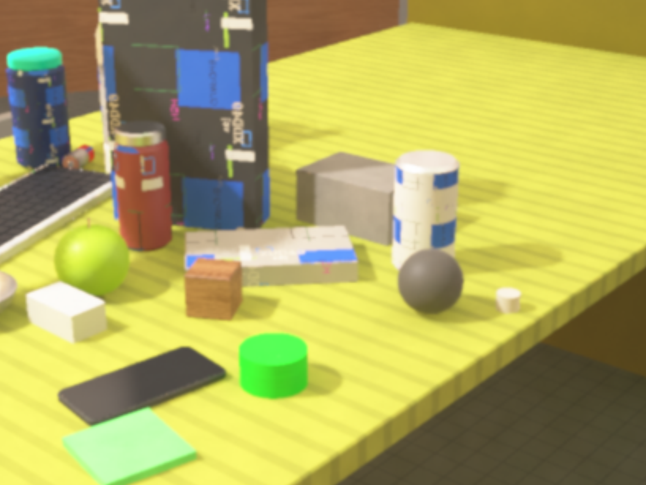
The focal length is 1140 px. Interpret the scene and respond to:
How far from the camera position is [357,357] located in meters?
1.052

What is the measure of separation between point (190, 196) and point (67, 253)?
23.2cm

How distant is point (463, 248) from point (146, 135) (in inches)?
14.77

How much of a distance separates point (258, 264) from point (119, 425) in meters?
0.308

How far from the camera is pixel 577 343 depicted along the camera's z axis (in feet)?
7.896

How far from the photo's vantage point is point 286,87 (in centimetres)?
194.4

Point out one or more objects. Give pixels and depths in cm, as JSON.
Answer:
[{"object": "jar", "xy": [142, 185], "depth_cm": 124.4}, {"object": "box", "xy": [280, 255], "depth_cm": 121.0}, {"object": "block", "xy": [67, 312], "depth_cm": 107.0}]

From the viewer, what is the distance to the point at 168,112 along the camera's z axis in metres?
1.300

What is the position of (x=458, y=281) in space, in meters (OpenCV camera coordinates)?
(0.130, 0.038, 1.110)

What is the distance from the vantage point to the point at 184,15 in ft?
4.106

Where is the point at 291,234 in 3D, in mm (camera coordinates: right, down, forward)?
(-35, -9, 1264)

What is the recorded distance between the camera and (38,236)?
1.307 meters

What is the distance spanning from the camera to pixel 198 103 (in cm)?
128.7

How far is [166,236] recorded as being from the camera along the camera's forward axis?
1.282 metres
